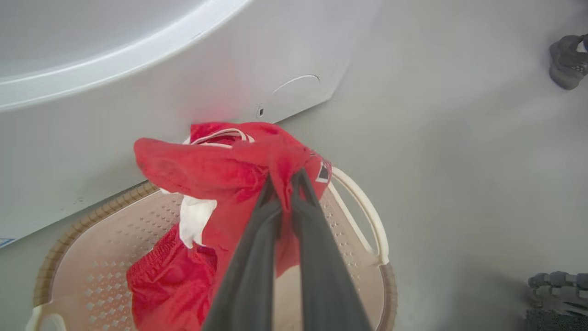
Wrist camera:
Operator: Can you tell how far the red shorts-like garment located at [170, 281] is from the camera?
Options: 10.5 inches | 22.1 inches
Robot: 10.5 inches
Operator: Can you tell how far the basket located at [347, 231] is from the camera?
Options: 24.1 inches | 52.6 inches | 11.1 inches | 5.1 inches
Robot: 11.1 inches
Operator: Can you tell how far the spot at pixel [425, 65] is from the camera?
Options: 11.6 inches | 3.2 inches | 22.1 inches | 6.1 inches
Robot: 22.1 inches
